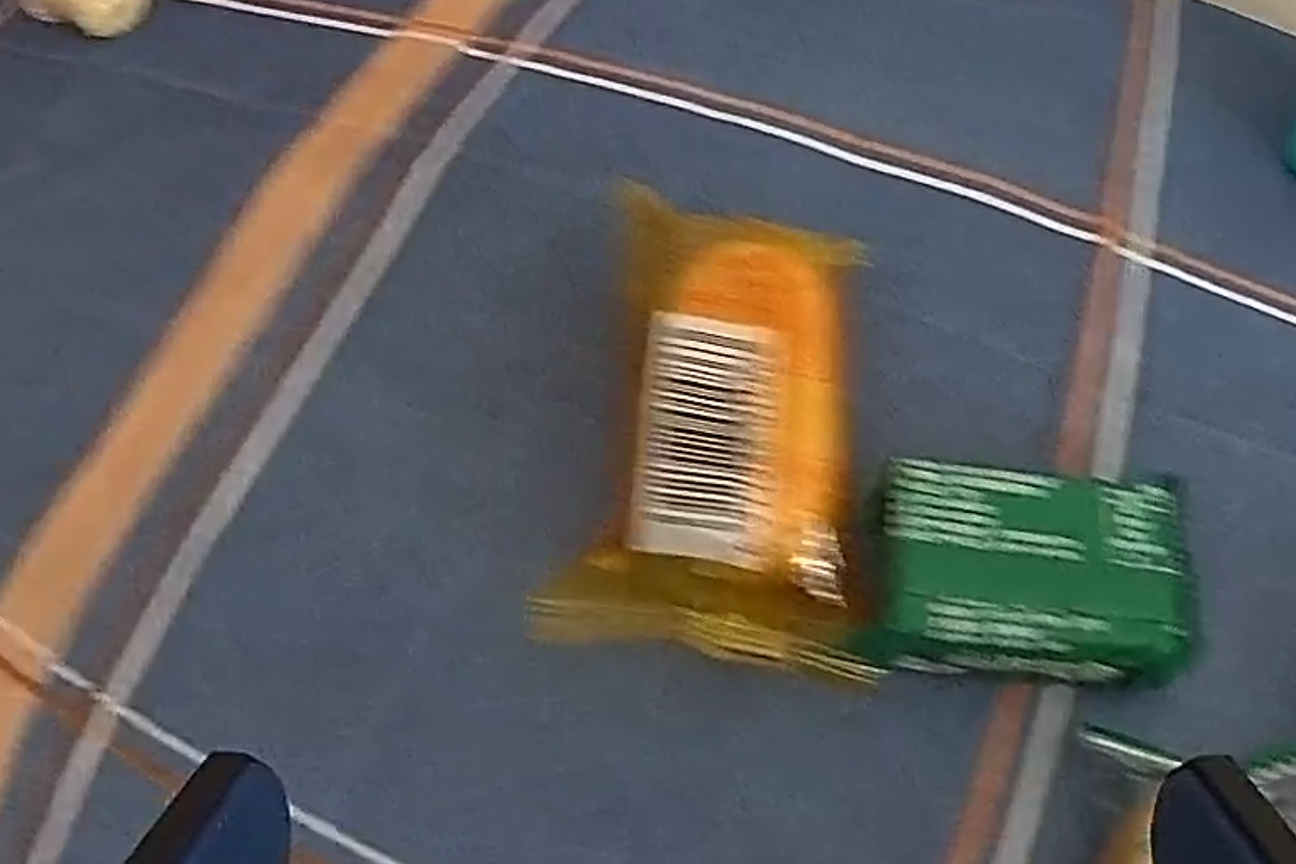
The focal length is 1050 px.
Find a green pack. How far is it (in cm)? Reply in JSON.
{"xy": [1044, 576], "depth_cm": 21.6}
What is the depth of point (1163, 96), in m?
0.33
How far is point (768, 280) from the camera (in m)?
0.23
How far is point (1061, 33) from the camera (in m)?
0.34
